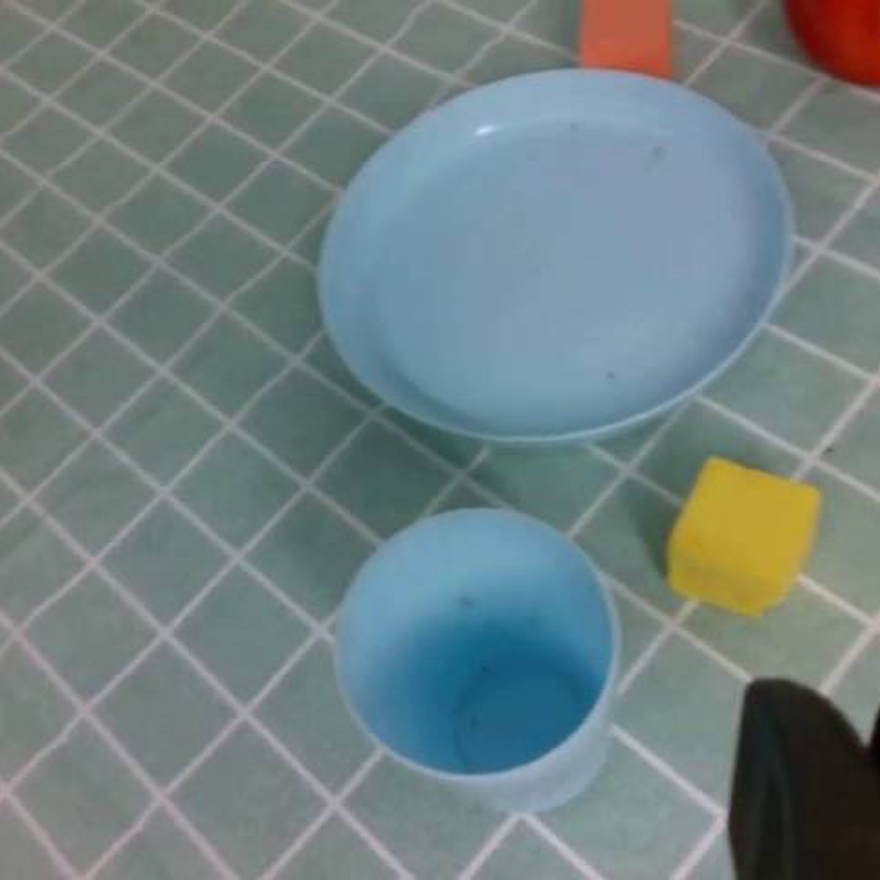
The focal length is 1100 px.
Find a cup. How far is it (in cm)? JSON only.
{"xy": [477, 659], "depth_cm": 36.8}
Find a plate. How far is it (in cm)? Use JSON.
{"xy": [554, 248], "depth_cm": 46.3}
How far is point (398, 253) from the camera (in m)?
0.483
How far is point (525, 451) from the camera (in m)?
0.421
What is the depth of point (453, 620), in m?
0.345
